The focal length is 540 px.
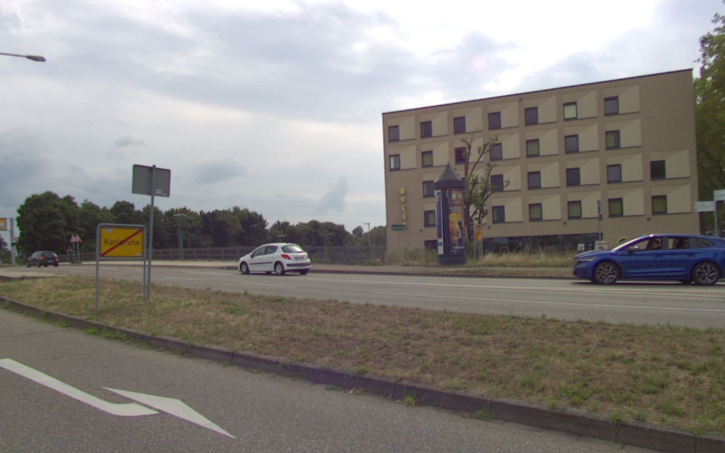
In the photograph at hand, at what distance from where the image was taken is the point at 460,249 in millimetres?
29075

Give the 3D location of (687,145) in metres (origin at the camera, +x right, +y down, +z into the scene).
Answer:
(25.51, -6.21, 44.64)

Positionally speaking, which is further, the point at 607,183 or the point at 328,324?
the point at 607,183

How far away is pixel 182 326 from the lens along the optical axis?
28.6ft

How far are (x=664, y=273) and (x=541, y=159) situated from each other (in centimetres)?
3237

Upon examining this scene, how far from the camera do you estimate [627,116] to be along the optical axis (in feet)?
152

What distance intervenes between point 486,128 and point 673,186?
15.5 m

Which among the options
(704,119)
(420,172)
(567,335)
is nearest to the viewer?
(567,335)

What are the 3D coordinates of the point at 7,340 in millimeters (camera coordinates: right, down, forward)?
(-5941, 1848, 8709)

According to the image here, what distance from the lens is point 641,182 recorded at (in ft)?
150

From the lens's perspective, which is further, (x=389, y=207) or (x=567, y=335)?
(x=389, y=207)

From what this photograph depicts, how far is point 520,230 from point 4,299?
41.9 m

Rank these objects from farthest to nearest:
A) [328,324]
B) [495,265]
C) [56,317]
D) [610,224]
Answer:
1. [610,224]
2. [495,265]
3. [56,317]
4. [328,324]

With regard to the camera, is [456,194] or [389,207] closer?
[456,194]

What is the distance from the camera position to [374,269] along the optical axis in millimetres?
28475

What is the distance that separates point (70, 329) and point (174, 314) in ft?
6.85

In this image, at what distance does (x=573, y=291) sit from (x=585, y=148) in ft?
117

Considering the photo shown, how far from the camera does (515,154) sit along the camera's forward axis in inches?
1933

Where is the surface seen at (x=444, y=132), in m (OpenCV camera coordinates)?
(7.54, -8.46, 51.33)

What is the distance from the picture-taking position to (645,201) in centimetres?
4557

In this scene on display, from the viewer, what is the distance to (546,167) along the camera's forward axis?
4825cm

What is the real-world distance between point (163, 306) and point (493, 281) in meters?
13.2

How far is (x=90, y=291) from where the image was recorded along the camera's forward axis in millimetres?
14549
